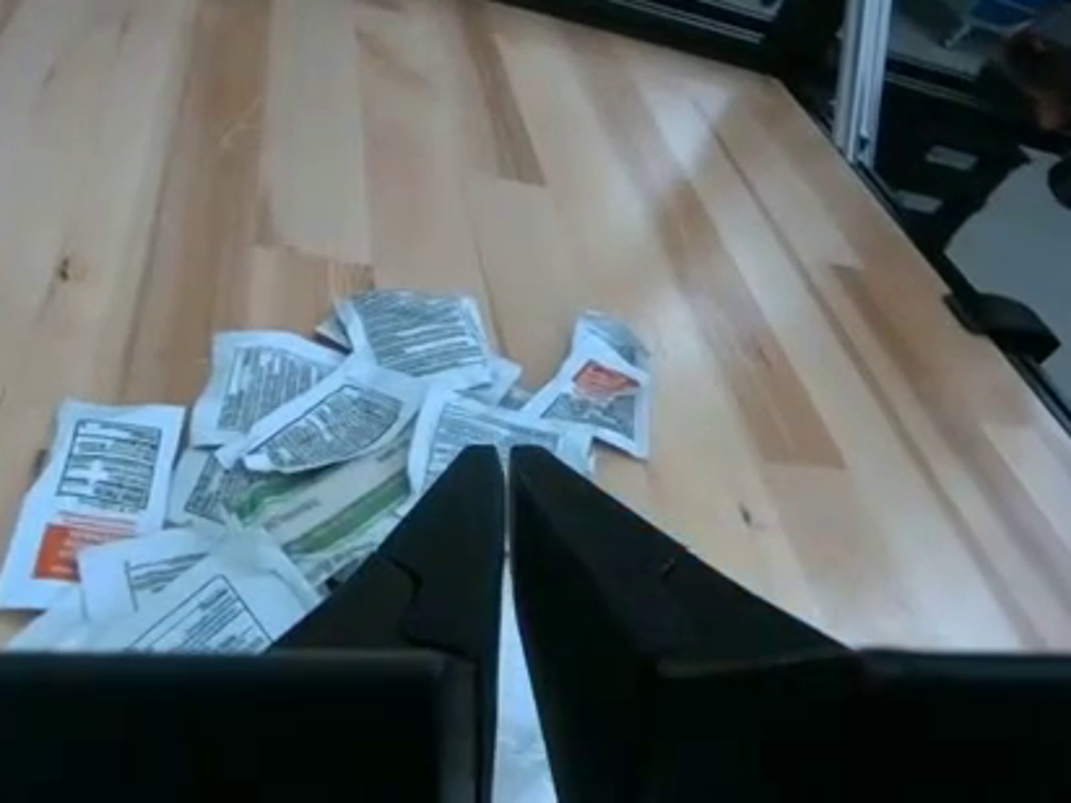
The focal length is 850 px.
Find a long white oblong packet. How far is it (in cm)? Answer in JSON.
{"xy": [100, 492], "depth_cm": 21.0}
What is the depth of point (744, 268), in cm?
39.4
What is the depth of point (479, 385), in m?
0.27
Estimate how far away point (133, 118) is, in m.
0.34
